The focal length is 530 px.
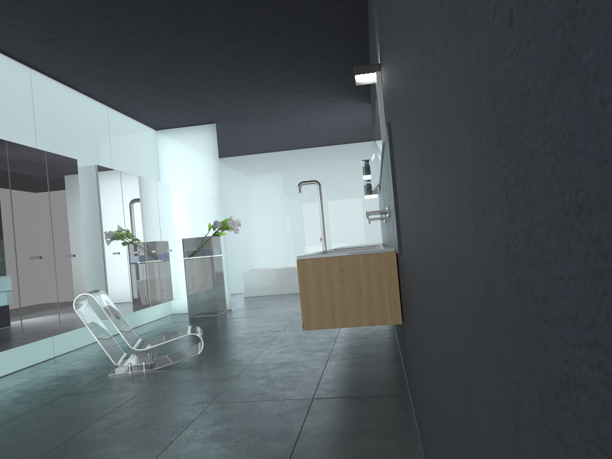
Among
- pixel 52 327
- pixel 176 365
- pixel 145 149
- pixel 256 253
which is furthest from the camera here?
pixel 256 253

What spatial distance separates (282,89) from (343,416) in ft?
21.4

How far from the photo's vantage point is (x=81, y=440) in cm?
351

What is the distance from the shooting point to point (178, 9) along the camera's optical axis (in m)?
5.66

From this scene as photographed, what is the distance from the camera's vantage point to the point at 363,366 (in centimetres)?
488

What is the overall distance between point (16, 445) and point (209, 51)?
5137 mm

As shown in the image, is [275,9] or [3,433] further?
[275,9]

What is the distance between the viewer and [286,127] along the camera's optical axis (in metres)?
11.7

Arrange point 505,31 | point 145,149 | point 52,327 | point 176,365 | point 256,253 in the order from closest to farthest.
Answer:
point 505,31
point 176,365
point 52,327
point 145,149
point 256,253

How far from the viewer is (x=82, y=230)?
7.03 meters

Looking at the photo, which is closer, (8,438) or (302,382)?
(8,438)

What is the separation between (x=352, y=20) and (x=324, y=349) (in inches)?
152

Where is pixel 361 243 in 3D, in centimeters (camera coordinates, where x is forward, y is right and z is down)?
(1412, 147, 7)

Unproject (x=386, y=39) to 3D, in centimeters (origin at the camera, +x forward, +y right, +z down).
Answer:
(276, 42, -105)

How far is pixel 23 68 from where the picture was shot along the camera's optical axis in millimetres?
6745

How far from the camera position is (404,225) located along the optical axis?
2.69 m

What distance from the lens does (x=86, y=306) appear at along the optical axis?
5.85 m

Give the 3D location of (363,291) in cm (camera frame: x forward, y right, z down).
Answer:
(389, 42, 37)

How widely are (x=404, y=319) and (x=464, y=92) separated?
304cm

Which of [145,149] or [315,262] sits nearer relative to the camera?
[315,262]

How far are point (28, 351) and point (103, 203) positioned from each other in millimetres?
2305

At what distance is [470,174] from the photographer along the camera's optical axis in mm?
818

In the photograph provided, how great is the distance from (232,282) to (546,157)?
14339 mm
